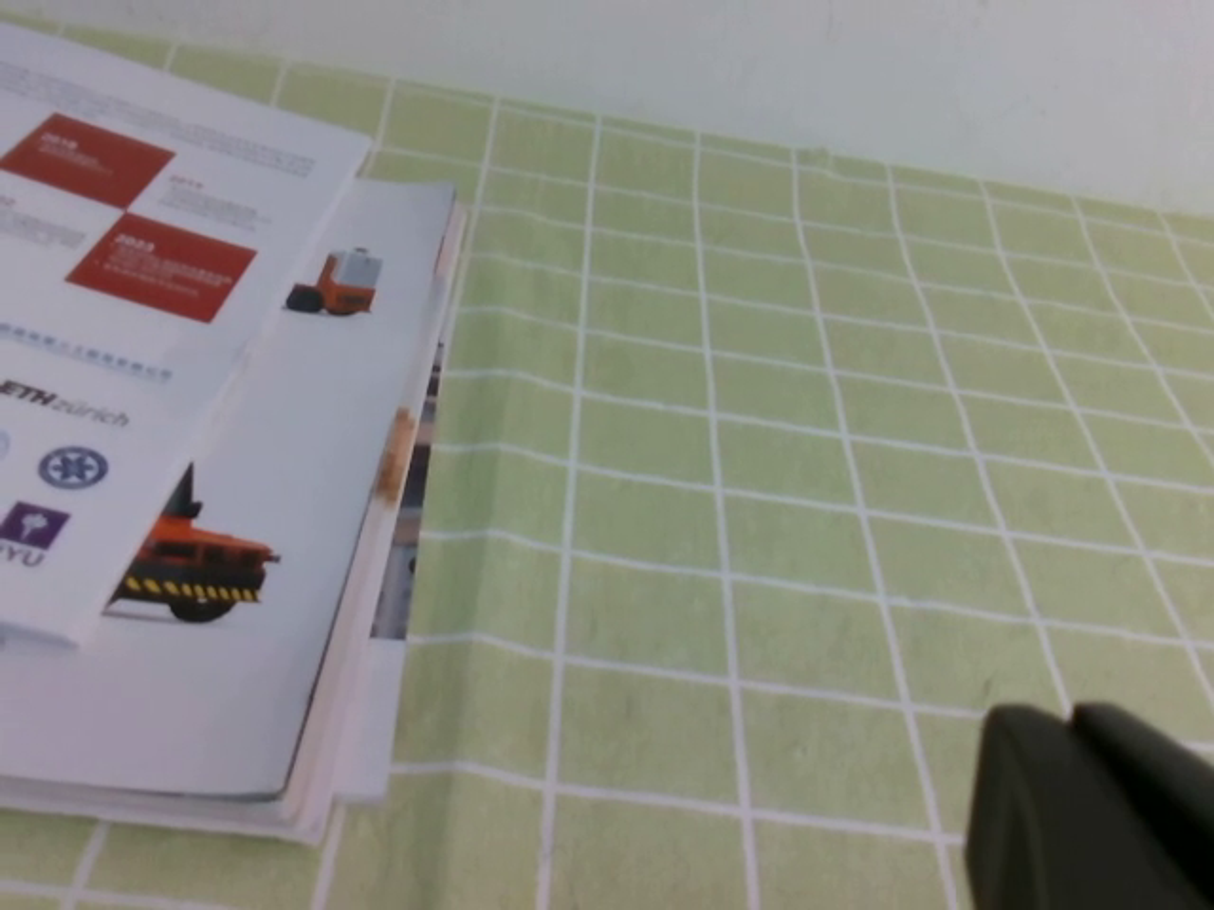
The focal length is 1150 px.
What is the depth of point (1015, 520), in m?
0.404
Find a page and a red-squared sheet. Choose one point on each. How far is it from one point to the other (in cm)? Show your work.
Page: pixel (165, 200), depth ≈ 41.3 cm
Red-squared sheet: pixel (162, 266), depth ≈ 38.3 cm
Offset in the image plane ≈ 3.1 cm
Depth offset = 41.3 - 38.3 = 3.0 cm
Straight-line distance = √(offset in the image plane² + depth offset²) = √(3.1² + 3.0²) = 4.3 cm
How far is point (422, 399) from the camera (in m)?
0.369
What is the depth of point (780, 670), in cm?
33.3
